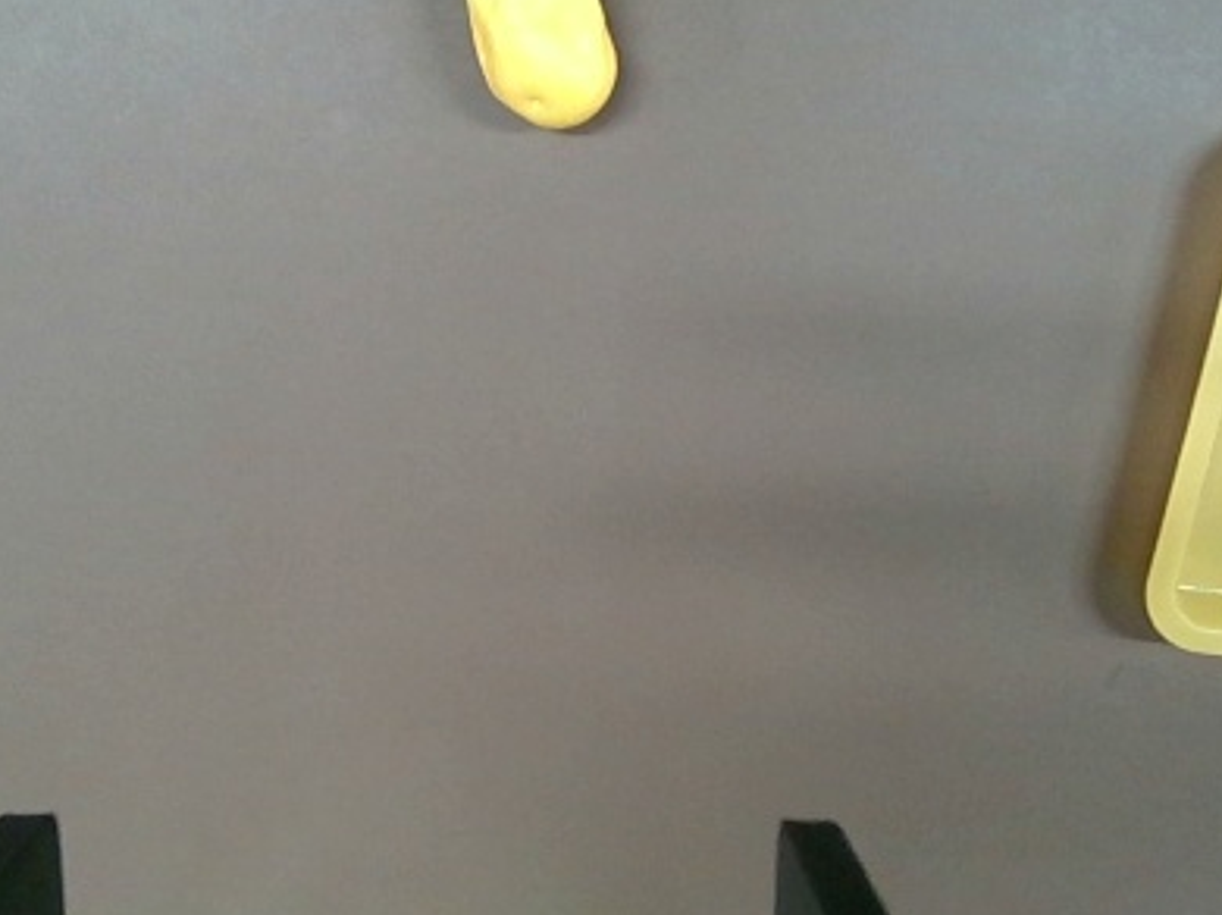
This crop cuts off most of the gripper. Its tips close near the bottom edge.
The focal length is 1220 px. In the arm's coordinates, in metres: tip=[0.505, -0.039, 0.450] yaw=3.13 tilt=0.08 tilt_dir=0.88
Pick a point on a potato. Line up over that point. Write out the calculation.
Potato: at (540, 20)
Where the gripper would land: (525, 425)
Error right in the picture ≈ 0.012 m
Error up in the picture ≈ 0.183 m
Picture right, in the arm's axes = (cos(yaw), sin(yaw)) = (cos(3.13), sin(3.13)) = (-1.000, 0.012)
Picture up, in the arm's axes = (-sin(yaw), cos(yaw)) = (-0.012, -1.000)
Move = error right · picture right + error up · picture up = 0.012 · (-1.000, 0.012) + 0.183 · (-0.012, -1.000) = (-0.014, -0.183) m
Target = tip + move = (0.505, -0.039) + (-0.014, -0.183) = (0.491, -0.222) m
Length of the move = √((-0.014)² + (-0.183)²) = 0.184 m
Already lined up (within 0.02 m)? 0.184 ≥ 0.02, so no
